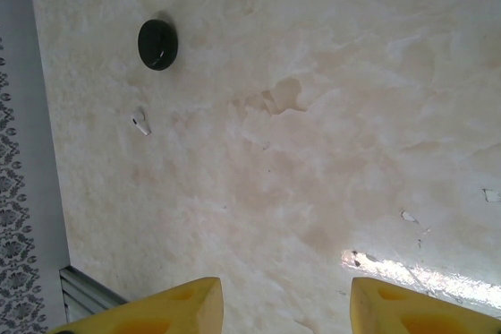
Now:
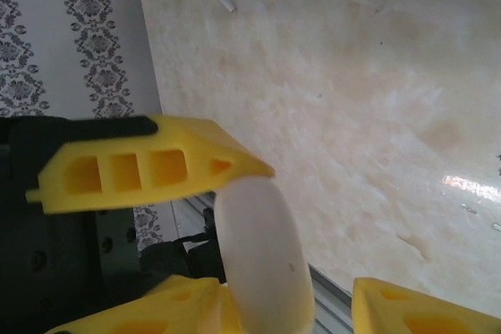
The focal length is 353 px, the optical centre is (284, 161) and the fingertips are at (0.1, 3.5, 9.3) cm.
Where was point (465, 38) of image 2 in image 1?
[322, 173]
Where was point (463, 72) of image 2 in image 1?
[324, 195]
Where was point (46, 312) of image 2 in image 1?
out of view
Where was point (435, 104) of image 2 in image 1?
[309, 215]
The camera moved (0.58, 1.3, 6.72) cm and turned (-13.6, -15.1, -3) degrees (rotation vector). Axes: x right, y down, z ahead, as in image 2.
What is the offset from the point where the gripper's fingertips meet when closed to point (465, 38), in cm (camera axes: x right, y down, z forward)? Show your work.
In image 1: (322, 173)
Lens distortion: small
Corrected for the turn = (322, 173) rotated by (13.6, 15.1, 3) degrees = (425, 90)
Disparity in y = 90 - 38 = 52 px
Pixels from centre = 90 - 161 = -71 px
Depth = (focal length × move down - pixels from centre × move ahead) / disparity = (353 × 1.3 - (-71) × 6.72) / 52 = (458.9 - (-477.12)) / 52 = 936.02 / 52 = 18.0 cm
Right of the camera = (x - centre x) × depth / focal length = (465 - 284) × 18.0 / 353 = 9.2 cm
Down from the camera = (y - centre y) × depth / focal length = (38 - 161) × 18.0 / 353 = -6.3 cm
Offset = (right, down, depth) - fingertips = (9.2, -6.3, 18.0) - (0.1, 3.5, 9.3) = (9.1, -9.8, 8.7) cm
Is that point where the fingertips would close? no
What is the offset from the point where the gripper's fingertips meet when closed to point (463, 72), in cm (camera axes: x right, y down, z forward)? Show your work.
In image 1: (324, 195)
Lens distortion: small
Corrected for the turn = (324, 195) rotated by (13.6, 15.1, 3) degrees = (425, 115)
Disparity in y = 115 - 72 = 43 px
Pixels from centre = 115 - 161 = -46 px
Depth = (focal length × move down - pixels from centre × move ahead) / disparity = (353 × 1.3 - (-46) × 6.72) / 43 = (458.9 - (-309.12)) / 43 = 768.02 / 43 = 17.9 cm
Right of the camera = (x - centre x) × depth / focal length = (463 - 284) × 17.9 / 353 = 9.1 cm
Down from the camera = (y - centre y) × depth / focal length = (72 - 161) × 17.9 / 353 = -4.5 cm
Offset = (right, down, depth) - fingertips = (9.1, -4.5, 17.9) - (0.1, 3.5, 9.3) = (9.0, -8.0, 8.6) cm
Is that point where the fingertips would close? no
